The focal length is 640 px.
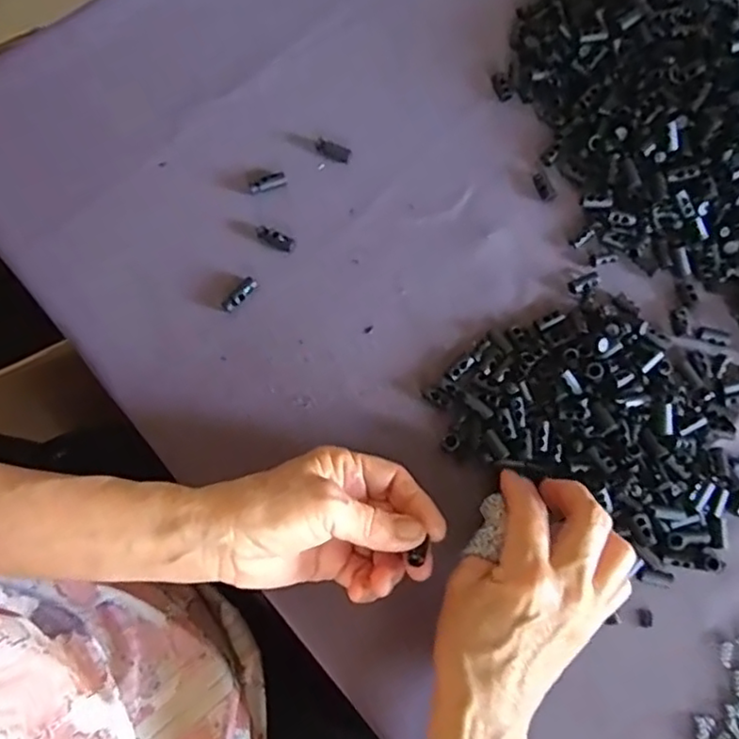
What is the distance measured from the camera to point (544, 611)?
0.985 ft

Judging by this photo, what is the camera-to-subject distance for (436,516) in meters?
0.339

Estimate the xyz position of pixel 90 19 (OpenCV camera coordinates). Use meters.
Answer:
(-0.192, -0.241, 0.439)

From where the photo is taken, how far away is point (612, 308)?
40.0cm

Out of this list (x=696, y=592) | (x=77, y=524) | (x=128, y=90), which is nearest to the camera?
(x=77, y=524)

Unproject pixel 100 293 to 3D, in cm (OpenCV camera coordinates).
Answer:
(-16.7, -4.7, 39.6)

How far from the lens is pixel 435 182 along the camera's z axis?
0.426 meters

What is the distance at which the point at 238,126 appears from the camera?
434 mm

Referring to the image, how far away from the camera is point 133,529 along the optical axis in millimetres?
305

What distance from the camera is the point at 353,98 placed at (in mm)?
439

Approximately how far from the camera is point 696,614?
367mm

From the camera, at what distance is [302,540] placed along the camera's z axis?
0.313 m

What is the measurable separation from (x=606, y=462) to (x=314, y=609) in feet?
0.612

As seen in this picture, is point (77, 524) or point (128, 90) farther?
point (128, 90)

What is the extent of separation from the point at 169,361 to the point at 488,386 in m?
0.193

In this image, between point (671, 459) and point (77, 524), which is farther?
point (671, 459)

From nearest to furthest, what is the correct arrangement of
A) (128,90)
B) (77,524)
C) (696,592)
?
1. (77,524)
2. (696,592)
3. (128,90)

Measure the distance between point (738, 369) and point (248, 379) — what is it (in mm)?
302

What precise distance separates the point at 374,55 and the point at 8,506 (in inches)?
14.33

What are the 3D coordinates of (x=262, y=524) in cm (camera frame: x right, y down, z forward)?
(-5.1, 7.3, 30.1)

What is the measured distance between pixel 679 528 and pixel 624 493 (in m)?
0.037

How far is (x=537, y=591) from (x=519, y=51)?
1.168 ft

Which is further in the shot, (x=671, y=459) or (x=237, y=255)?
(x=237, y=255)
